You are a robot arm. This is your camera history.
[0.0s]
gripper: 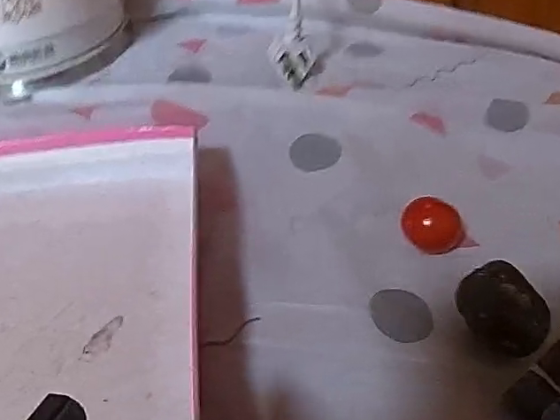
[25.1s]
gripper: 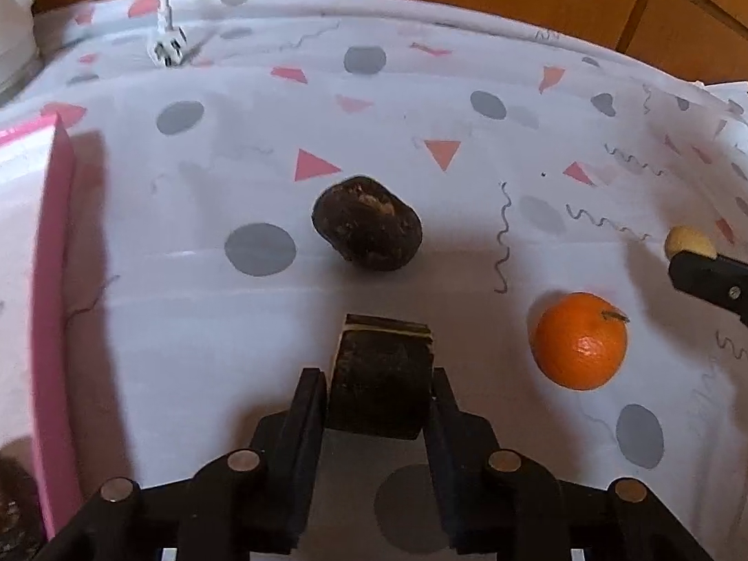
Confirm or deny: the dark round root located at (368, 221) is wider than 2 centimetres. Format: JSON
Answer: {"answer": true}
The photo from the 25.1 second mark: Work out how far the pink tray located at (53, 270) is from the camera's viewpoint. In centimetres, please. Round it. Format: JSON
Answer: {"answer_cm": 14}
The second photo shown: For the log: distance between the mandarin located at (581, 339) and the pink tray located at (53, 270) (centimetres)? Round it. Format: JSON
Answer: {"answer_cm": 21}
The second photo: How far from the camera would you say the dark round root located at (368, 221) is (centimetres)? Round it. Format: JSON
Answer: {"answer_cm": 16}
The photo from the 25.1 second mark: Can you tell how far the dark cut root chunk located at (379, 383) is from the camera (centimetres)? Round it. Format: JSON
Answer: {"answer_cm": 10}
